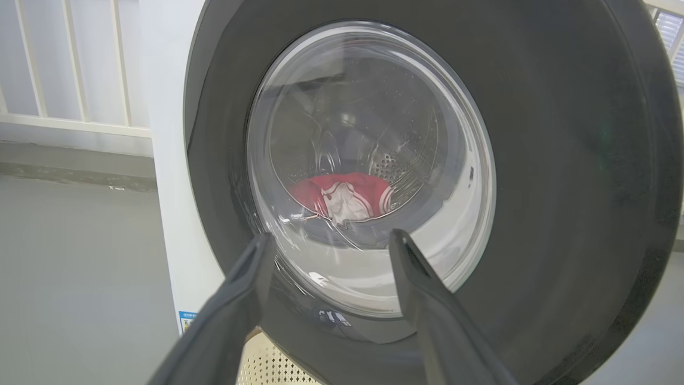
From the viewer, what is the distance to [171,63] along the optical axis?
0.343 m

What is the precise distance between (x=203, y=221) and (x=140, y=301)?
0.439m

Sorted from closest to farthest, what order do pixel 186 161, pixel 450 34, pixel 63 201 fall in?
pixel 450 34 < pixel 186 161 < pixel 63 201

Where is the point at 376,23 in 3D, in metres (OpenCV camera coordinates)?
(0.039, -0.194, 0.324)

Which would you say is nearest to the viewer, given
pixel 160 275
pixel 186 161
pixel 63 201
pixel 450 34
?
pixel 450 34

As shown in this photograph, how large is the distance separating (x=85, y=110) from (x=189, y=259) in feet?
3.031

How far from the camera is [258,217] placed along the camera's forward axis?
419 mm

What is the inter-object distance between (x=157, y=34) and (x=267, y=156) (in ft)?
0.649

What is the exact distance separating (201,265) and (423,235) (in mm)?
361

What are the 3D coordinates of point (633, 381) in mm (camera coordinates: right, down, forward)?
(665, 431, 619)

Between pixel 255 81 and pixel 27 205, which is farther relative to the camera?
pixel 27 205

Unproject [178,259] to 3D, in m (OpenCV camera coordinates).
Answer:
(-0.262, 0.108, 0.462)

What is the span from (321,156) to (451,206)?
0.732ft

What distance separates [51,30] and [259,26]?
41.83 inches

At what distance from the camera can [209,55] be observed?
12.66 inches

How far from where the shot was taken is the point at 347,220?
52.9cm

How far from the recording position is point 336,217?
521mm

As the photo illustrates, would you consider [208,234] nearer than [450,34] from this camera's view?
No

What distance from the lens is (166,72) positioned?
34.8 cm

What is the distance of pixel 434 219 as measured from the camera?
460 mm

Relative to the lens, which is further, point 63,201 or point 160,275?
point 63,201

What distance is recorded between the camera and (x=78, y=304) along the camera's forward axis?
631mm

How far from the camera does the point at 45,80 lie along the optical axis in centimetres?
92.4
